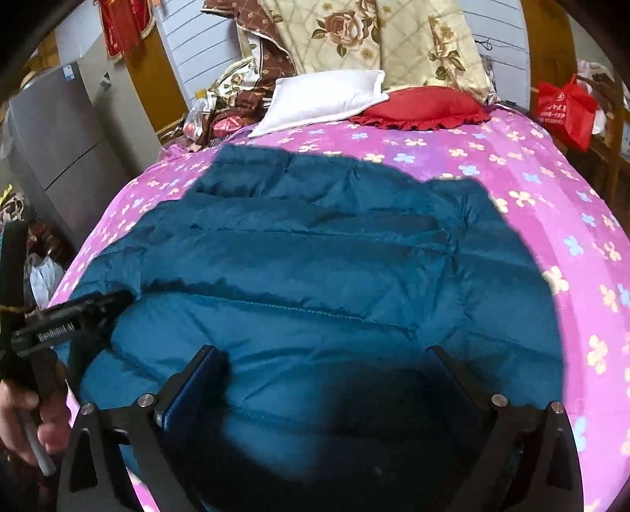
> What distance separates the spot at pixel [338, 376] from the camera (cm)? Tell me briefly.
Close to 9.9 centimeters.
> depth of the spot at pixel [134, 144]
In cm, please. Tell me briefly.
Depth: 120.6 centimeters.
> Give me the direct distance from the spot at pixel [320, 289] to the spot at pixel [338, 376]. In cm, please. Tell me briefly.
It's about 4.6 centimeters.
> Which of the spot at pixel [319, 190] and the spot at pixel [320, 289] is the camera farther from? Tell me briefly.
That's the spot at pixel [319, 190].
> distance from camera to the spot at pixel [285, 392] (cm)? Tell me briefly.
Depth: 9.6 centimeters.
